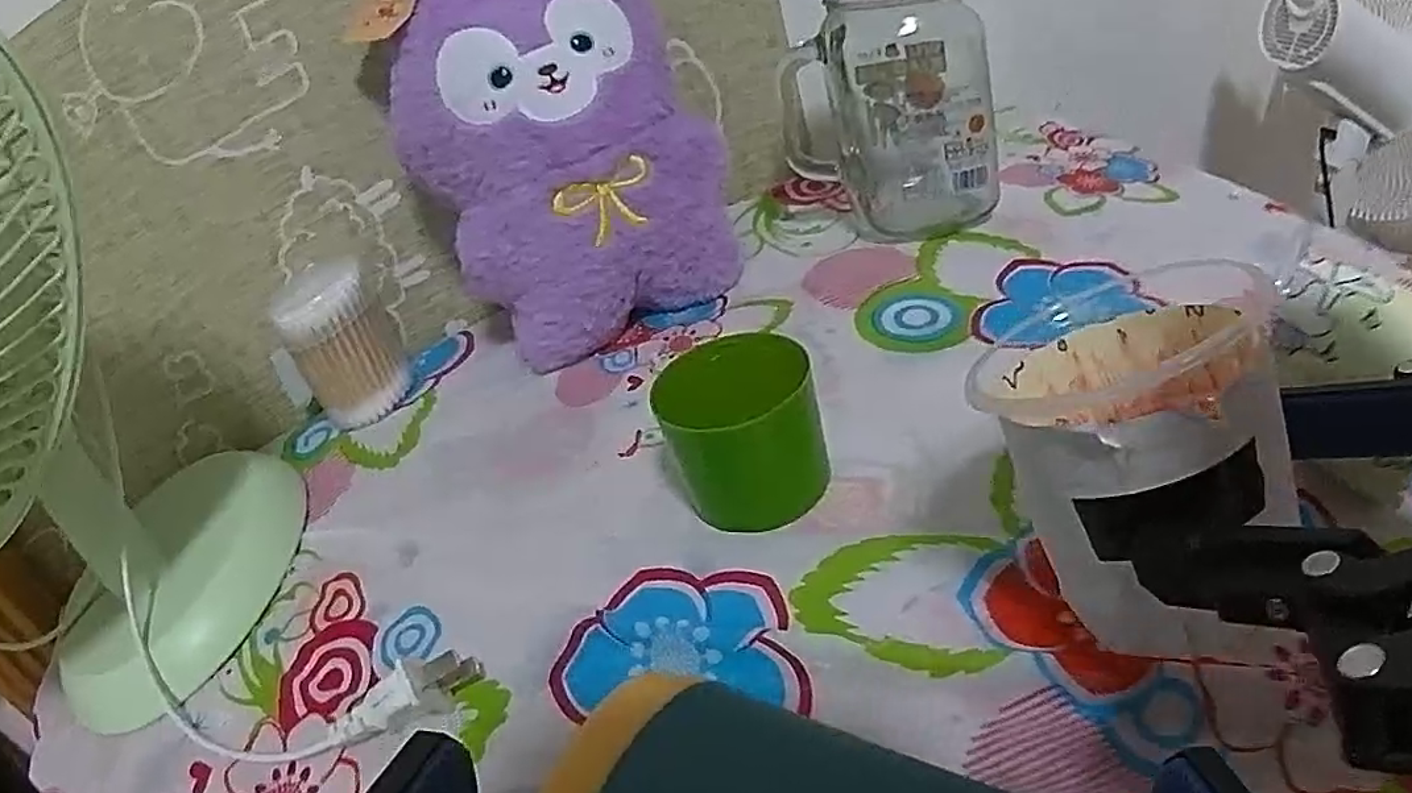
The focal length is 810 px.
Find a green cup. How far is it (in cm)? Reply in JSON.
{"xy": [782, 472], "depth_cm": 25.1}
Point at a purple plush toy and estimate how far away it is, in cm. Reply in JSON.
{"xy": [533, 91], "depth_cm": 30.1}
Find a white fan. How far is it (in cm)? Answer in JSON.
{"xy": [1411, 55], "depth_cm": 46.1}
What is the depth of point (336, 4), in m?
0.290
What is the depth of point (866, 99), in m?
0.339
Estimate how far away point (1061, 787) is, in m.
0.183
